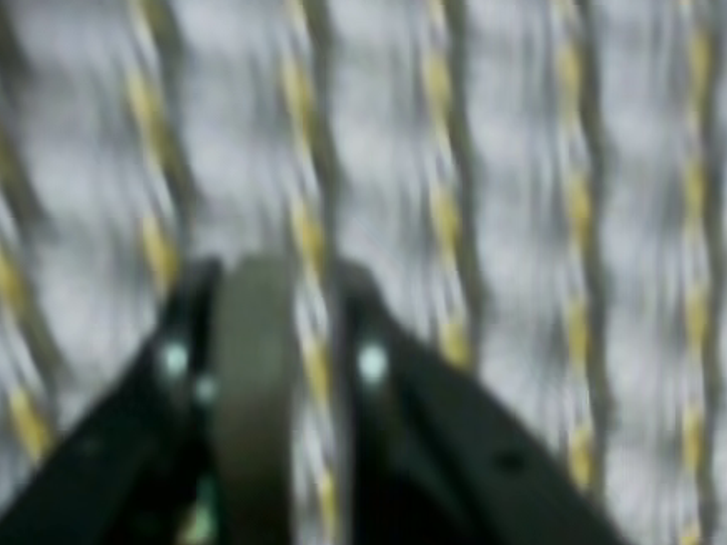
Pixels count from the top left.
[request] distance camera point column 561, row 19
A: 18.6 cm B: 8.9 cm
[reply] A
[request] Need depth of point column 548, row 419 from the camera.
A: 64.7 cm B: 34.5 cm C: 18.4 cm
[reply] C
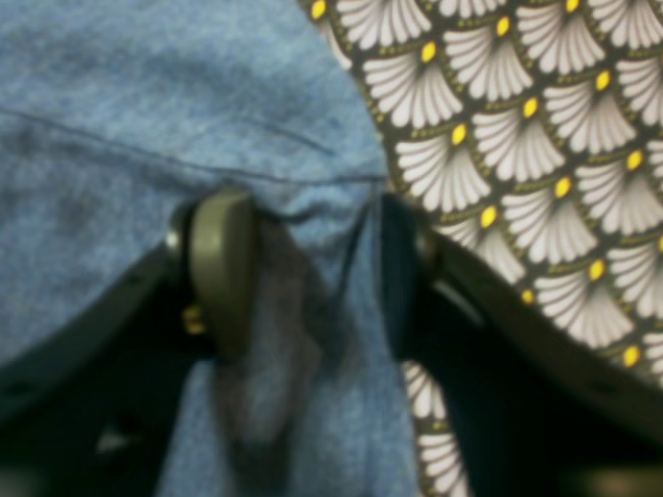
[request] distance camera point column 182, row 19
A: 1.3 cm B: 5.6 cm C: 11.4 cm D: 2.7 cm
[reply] C
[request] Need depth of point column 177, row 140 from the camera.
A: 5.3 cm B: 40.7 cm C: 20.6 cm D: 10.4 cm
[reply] D
